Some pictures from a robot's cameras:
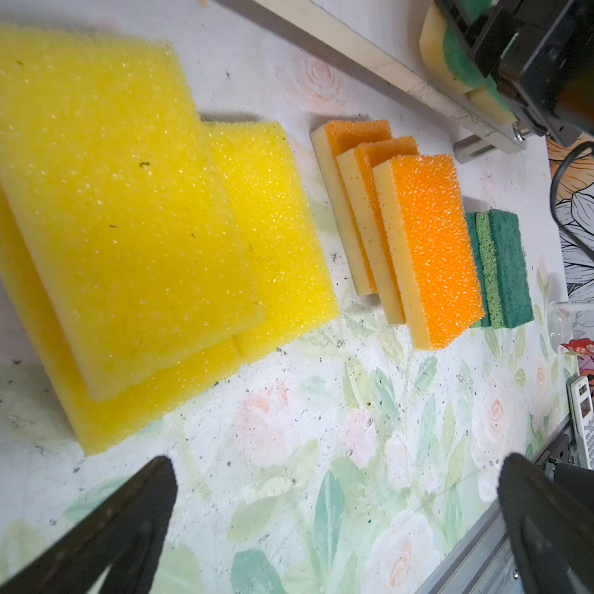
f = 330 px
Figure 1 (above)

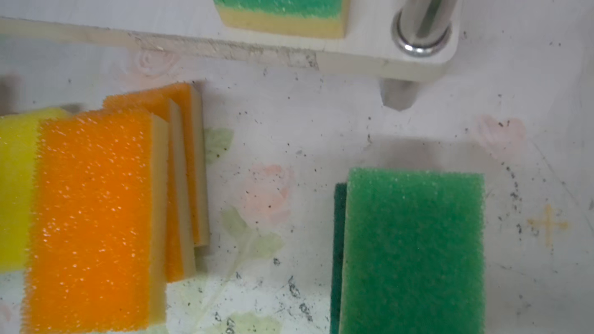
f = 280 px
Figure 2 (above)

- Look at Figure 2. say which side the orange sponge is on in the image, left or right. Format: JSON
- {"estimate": "left"}
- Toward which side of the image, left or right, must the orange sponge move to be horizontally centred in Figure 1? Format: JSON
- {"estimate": "left"}
